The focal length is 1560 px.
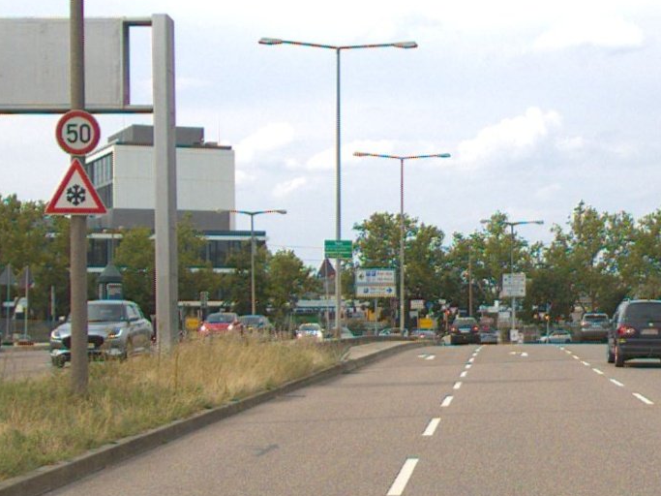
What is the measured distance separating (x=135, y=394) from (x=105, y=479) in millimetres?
7801

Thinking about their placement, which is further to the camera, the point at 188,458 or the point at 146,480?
the point at 188,458

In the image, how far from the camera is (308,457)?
16.8 meters

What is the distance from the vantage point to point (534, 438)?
1847 cm

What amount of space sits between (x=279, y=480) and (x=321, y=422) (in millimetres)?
7741

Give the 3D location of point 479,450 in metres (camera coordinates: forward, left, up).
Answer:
(16.97, -1.61, -2.11)

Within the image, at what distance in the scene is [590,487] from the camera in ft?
43.5

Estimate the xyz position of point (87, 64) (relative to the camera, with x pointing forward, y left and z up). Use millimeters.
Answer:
(32685, 4819, 3501)

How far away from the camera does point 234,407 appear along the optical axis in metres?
24.3

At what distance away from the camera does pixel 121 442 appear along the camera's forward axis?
57.3ft

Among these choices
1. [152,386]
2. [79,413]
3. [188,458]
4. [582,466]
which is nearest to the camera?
[582,466]

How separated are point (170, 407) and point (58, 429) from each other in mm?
3890

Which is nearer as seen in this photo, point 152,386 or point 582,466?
point 582,466

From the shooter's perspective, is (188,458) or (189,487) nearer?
(189,487)

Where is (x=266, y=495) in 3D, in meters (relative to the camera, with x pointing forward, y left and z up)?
(13.38, 0.54, -2.00)

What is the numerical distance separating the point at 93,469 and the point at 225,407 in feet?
27.8

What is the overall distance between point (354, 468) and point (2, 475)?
342cm

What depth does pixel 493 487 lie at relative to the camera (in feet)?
44.0

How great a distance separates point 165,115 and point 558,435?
15.5m

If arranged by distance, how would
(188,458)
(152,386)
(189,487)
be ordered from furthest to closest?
(152,386), (188,458), (189,487)

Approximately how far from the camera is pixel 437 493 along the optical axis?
13091mm

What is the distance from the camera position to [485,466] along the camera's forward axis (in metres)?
15.2

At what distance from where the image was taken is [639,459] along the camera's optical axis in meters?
15.7
